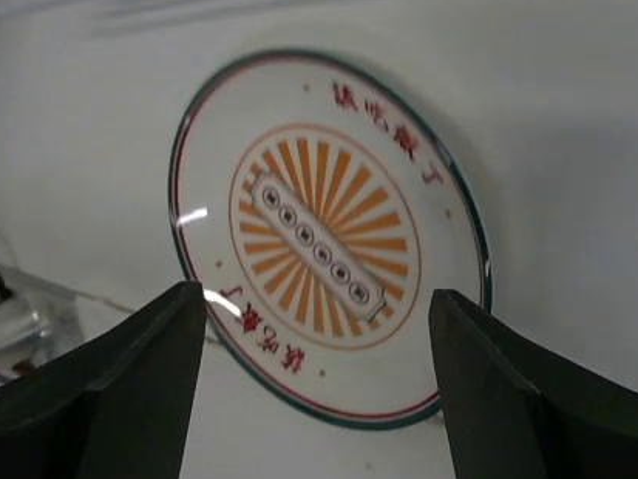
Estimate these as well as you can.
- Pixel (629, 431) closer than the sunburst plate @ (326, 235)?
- Yep.
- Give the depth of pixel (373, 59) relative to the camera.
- 26.6 centimetres.
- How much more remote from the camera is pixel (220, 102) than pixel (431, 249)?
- 5.3 centimetres.
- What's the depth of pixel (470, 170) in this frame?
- 25.5 centimetres.
